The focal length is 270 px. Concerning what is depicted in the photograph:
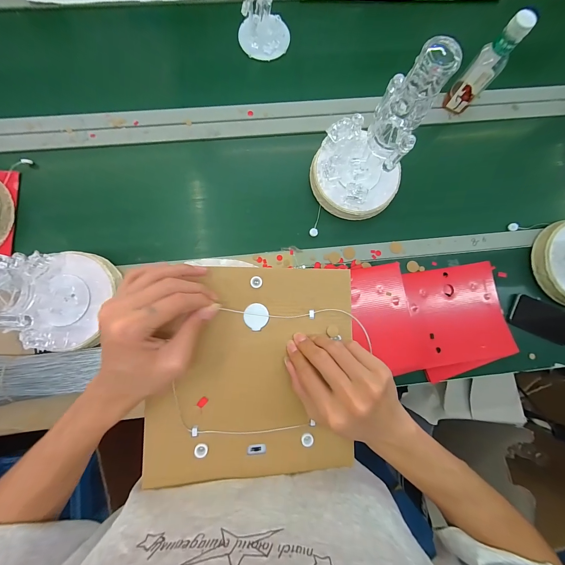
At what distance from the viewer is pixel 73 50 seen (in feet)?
2.95

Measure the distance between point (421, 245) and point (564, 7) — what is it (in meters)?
1.22

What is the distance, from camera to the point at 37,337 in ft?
1.64

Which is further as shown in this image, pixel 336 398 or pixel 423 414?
pixel 423 414

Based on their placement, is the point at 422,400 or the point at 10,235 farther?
the point at 422,400

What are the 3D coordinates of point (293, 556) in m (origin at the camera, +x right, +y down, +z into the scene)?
(0.008, 0.190, 0.189)

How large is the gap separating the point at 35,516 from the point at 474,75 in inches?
39.52

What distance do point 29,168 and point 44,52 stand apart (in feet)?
1.86

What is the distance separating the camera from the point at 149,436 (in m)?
0.27

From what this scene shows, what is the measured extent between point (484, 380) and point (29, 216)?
130.0 centimetres

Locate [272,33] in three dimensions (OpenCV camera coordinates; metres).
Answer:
(-0.025, -0.628, 0.659)

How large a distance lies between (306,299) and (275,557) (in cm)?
20.8

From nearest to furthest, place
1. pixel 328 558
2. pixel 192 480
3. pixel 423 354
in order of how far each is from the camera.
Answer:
pixel 328 558
pixel 192 480
pixel 423 354

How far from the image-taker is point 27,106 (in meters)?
0.97

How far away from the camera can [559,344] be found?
0.65 meters

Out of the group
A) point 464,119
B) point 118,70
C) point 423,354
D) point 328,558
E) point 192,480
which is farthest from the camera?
point 118,70

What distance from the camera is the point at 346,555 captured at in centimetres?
19.9

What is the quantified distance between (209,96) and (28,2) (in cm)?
63.5

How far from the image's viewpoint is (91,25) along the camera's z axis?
86.6 cm

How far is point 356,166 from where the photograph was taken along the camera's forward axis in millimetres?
616

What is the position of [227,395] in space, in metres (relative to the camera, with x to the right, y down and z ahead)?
(-0.057, 0.117, 0.281)

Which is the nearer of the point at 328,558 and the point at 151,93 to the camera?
the point at 328,558

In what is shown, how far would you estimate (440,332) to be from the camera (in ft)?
2.04
